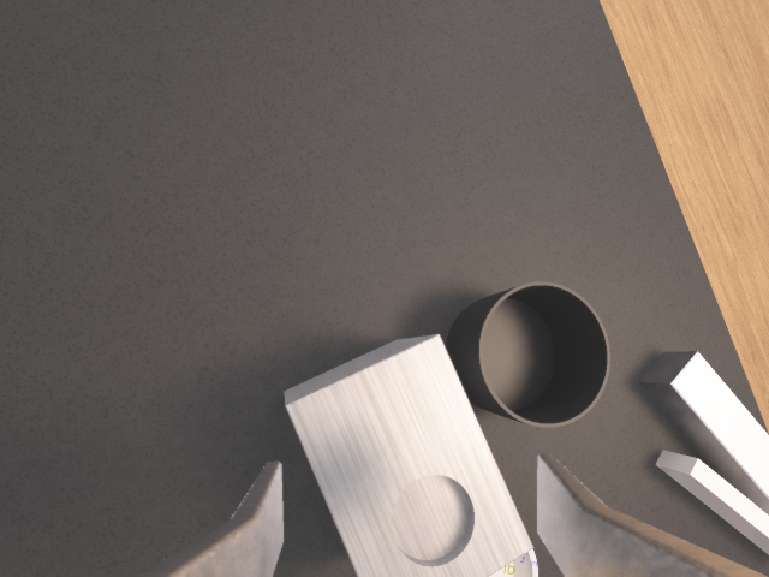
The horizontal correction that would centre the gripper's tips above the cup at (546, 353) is 9.5 centimeters.
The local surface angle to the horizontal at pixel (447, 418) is 0°.
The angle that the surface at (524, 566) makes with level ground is 46°.
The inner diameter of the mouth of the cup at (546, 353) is 6.5 centimeters.
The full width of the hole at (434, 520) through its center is 3.2 centimeters.
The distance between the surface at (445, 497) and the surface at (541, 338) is 12.1 centimeters.
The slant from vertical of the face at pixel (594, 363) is 0°.
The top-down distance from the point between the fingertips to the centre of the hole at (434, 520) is 3.1 centimeters.
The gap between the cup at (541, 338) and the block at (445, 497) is 1.9 centimeters.
